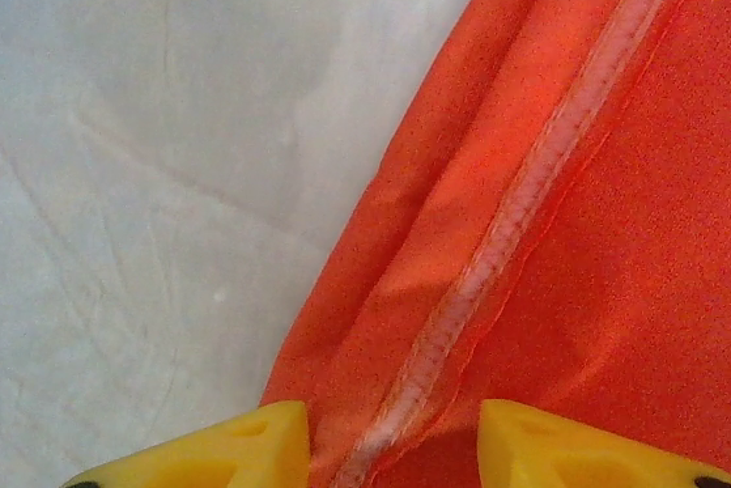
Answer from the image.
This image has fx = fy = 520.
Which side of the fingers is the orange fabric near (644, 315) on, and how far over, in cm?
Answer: Roughly 4.4 cm to the right.
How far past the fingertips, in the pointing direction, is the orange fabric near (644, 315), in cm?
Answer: 0.6 cm ahead.
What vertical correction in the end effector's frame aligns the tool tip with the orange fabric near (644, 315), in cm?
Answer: It's 2.0 cm up.
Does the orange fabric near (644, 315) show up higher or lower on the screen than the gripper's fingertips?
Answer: In the image, the orange fabric near (644, 315) appears higher than the gripper's fingertips.
